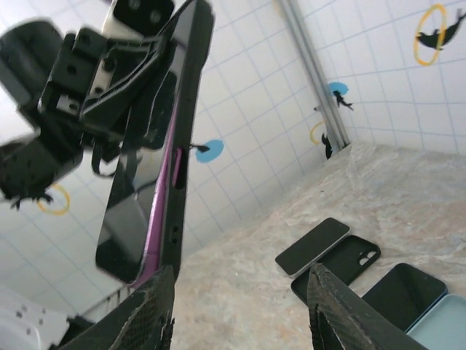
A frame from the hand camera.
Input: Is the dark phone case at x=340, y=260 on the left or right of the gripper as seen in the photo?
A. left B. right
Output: B.
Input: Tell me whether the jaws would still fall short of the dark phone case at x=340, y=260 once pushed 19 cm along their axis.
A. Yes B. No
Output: A.
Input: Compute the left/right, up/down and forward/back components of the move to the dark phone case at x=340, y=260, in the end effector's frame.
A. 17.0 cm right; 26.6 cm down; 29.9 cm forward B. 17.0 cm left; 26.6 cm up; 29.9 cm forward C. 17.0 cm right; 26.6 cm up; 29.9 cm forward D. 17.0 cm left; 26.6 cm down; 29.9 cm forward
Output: A.
